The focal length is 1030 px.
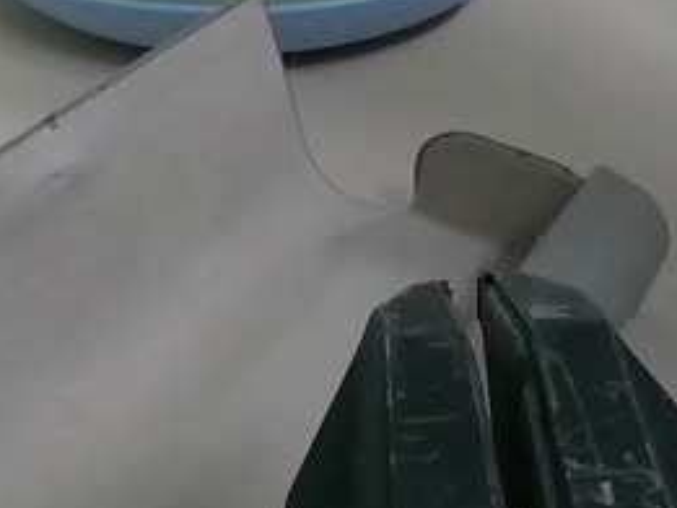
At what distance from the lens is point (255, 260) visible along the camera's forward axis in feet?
0.678

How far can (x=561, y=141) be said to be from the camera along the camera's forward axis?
247 mm

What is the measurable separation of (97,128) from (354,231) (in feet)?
0.220

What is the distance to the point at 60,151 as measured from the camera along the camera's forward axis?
0.161 meters

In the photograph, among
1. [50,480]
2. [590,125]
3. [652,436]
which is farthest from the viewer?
[590,125]

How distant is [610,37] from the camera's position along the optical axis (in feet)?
0.939

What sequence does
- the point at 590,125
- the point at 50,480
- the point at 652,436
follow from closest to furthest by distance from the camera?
1. the point at 652,436
2. the point at 50,480
3. the point at 590,125

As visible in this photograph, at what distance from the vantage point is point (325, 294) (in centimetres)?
20.0

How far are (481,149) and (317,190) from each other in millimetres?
42

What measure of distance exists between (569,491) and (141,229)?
129mm

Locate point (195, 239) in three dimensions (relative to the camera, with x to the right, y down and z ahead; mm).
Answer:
(-27, -3, 196)

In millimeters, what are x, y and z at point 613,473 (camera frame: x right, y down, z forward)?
(18, 14, 67)

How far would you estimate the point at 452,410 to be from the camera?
2.89 inches

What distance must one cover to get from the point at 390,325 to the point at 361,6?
0.201 meters

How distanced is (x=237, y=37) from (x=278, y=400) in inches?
2.67

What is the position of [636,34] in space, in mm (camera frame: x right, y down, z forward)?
(85, -63, 288)

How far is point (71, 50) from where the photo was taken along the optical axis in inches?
11.37

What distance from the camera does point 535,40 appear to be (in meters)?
0.284

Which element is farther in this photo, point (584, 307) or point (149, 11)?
point (149, 11)

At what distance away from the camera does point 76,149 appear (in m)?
0.164

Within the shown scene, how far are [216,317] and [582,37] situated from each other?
14.9 cm

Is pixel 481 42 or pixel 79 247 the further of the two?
pixel 481 42
